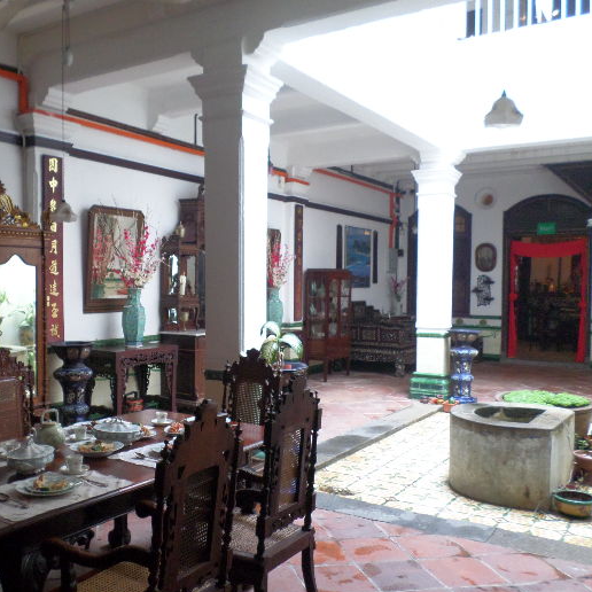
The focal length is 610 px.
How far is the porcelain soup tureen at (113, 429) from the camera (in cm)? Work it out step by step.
Edge pixels: (92, 426), (141, 434)
True size: about 22.8 cm
Size in pixels = sqrt((141 - 92)^2 + (434 - 426)^2) = 50 px
Depth = focal length * true size / size in pixels = 610 * 22.8 / 50 = 278.2 cm
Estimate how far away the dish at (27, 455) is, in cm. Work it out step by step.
Edge pixels: (5, 455), (54, 455)
True size: about 19.2 cm
Size in pixels = 54 - 5 = 49 px
Depth = focal length * true size / size in pixels = 610 * 19.2 / 49 = 239.0 cm
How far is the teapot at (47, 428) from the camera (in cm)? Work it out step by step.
Edge pixels: (54, 407), (54, 448)
True size: about 19.1 cm
Size in pixels = 448 - 407 = 41 px
Depth = focal length * true size / size in pixels = 610 * 19.1 / 41 = 284.2 cm
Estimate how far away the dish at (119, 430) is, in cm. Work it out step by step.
Edge pixels: (92, 426), (141, 434)
True size: about 22.9 cm
Size in pixels = sqrt((141 - 92)^2 + (434 - 426)^2) = 50 px
Depth = focal length * true size / size in pixels = 610 * 22.9 / 50 = 279.4 cm
